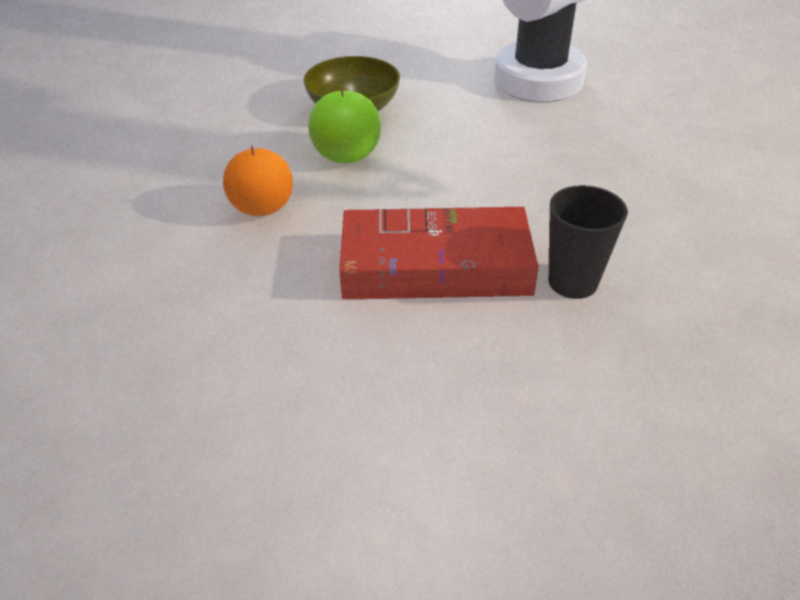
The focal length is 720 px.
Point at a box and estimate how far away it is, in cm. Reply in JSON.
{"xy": [437, 253], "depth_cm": 66.2}
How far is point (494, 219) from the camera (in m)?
0.697
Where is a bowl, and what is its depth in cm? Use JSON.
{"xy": [354, 78], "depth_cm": 95.2}
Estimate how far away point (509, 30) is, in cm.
109.2
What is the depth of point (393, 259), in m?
0.656
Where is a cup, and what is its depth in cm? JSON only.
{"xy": [582, 246], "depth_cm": 61.6}
